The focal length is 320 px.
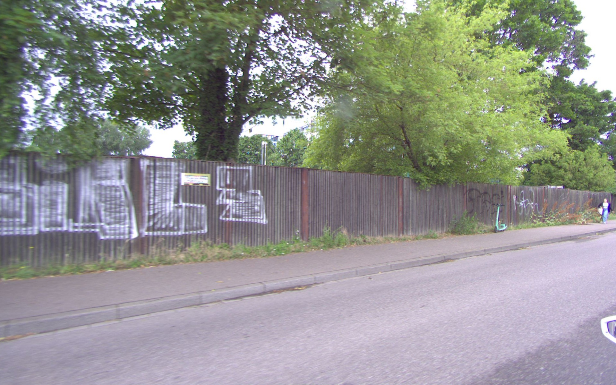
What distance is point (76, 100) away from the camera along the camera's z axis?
547 centimetres

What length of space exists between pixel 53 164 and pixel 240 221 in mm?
3630

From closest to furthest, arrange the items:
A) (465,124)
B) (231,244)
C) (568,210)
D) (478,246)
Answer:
1. (231,244)
2. (478,246)
3. (465,124)
4. (568,210)

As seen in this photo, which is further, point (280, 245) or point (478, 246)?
point (478, 246)

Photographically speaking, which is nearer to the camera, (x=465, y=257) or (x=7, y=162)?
(x=7, y=162)

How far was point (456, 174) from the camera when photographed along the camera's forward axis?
12775 millimetres

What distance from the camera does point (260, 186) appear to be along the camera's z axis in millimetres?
7759

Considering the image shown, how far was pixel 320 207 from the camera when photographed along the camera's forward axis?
28.9 ft

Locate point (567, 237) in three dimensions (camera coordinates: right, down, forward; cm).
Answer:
(1011, 161, 1240)

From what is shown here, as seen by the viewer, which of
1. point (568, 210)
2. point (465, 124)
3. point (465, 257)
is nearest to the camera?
point (465, 257)

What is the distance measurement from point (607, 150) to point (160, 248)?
44608mm

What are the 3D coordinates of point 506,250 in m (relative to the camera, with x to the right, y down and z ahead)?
(5.69, 1.54, 9.18)

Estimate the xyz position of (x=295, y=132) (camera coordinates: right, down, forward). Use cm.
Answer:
(-371, -1482, 7760)

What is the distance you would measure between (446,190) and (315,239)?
6.76 metres

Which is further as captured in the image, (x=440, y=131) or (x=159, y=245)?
(x=440, y=131)

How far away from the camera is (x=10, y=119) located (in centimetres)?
501

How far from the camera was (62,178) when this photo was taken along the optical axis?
561 cm

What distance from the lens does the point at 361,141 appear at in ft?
41.0

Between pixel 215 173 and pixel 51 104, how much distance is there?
304 cm

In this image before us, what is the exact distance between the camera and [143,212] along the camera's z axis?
245 inches

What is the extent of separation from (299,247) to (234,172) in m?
2.35

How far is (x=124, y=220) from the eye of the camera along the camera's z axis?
6.12 metres

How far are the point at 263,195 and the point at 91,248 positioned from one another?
11.9 feet
